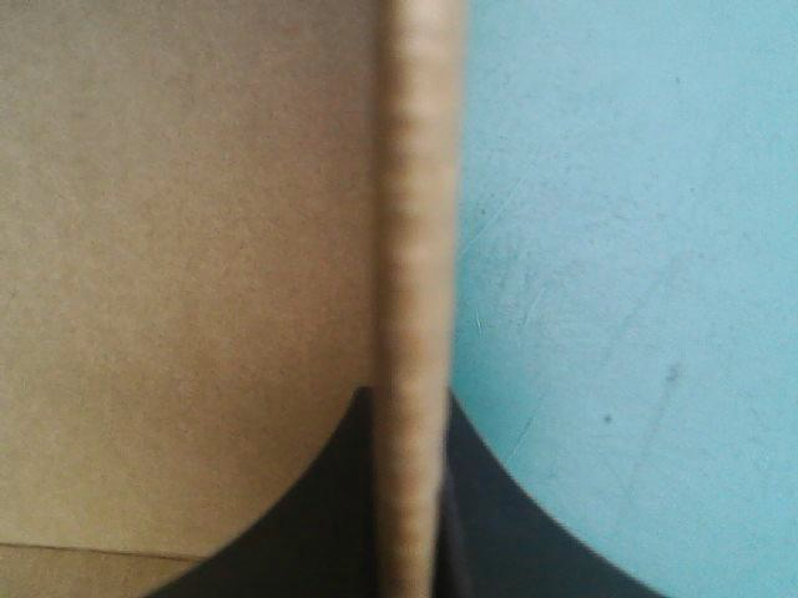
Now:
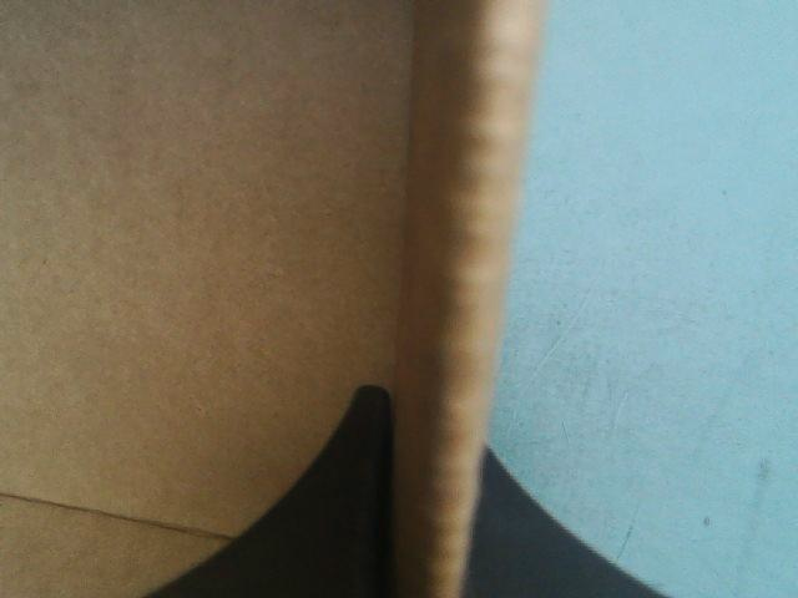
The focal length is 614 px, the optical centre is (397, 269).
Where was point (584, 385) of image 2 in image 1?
[501, 278]
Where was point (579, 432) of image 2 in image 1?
[490, 325]
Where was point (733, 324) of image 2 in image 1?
[666, 223]
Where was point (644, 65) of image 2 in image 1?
out of view
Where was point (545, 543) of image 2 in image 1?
on the gripper
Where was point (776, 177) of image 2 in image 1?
[738, 65]
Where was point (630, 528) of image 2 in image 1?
[530, 420]
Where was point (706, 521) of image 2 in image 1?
[608, 418]
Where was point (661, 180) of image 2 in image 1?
[612, 62]
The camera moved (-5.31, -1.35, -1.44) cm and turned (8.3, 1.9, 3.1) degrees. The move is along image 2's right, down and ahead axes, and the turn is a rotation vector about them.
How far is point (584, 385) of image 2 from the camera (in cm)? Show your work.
Match in image 1: (501, 278)
Lens distortion: small
Without the rotation = (501, 278) rotated by (-8.3, -1.9, -3.1) degrees = (484, 362)
Disparity in x = 484 − 584 = -100 px
Pixels from centre = 484 − 397 = 87 px
Depth = (focal length × move right − pixels from centre × move ahead) ÷ disparity = (614 × (-5.31) − 87 × (-1.44)) ÷ (-100) = (-3260.34 − (-125.28)) ÷ (-100) = -3135.06 ÷ (-100) = 31.4 cm
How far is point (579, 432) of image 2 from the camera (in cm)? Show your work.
Match in image 1: (490, 325)
Lens distortion: small
Without the rotation = (490, 325) rotated by (-8.3, -1.9, -3.1) degrees = (477, 411)
Disparity in x = 477 − 579 = -102 px
Pixels from centre = 477 − 397 = 80 px
Depth = (focal length × move right − pixels from centre × move ahead) ÷ disparity = (614 × (-5.31) − 80 × (-1.44)) ÷ (-102) = (-3260.34 − (-115.2)) ÷ (-102) = -3145.14 ÷ (-102) = 30.8 cm
